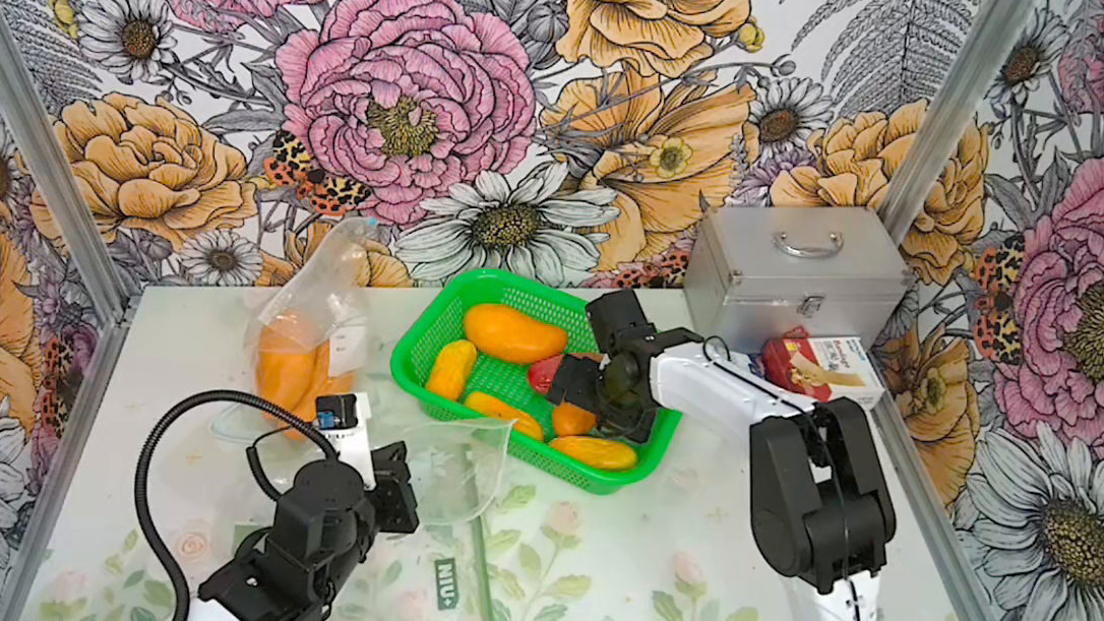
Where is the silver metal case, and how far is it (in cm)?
(835, 271), 107.7 cm
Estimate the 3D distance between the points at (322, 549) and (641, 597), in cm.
46.5
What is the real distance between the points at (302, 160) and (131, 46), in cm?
25.0
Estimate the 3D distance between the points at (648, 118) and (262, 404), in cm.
67.3
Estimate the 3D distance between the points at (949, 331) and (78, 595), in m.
1.17
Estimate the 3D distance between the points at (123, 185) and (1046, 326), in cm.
119.0
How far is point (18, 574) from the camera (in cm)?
99.4
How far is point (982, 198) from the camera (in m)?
0.97
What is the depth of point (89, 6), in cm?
91.8
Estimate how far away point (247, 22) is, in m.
0.93
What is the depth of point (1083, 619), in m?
0.82
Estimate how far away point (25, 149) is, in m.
1.02
